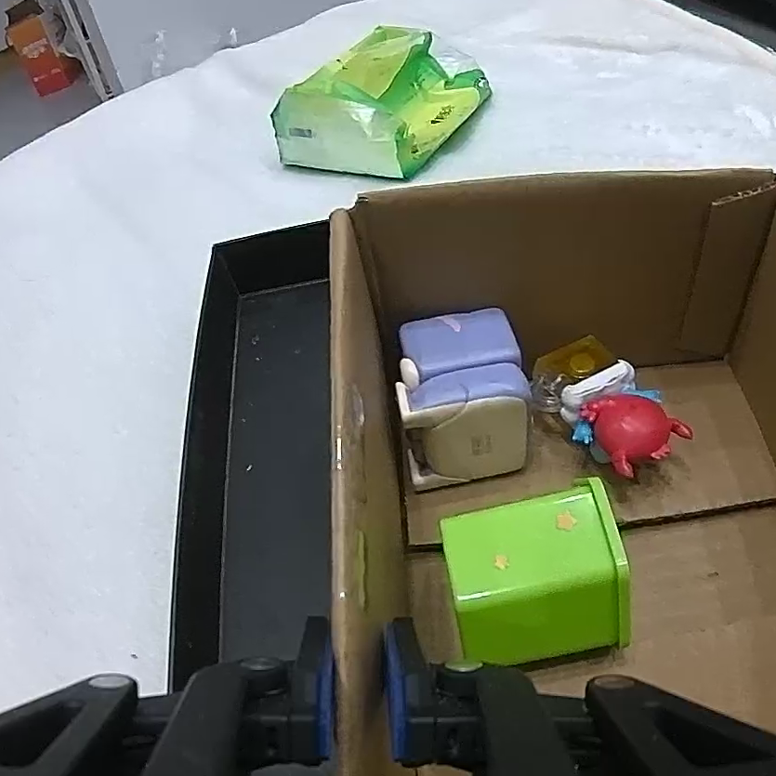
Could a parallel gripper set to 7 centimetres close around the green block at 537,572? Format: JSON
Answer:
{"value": true}
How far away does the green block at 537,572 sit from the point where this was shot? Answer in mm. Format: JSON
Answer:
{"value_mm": 179}
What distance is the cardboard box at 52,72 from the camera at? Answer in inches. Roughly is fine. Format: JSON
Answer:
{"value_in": 65}
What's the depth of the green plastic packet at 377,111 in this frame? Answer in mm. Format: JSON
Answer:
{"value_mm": 352}
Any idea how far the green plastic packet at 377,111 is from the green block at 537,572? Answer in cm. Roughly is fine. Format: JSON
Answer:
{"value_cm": 29}
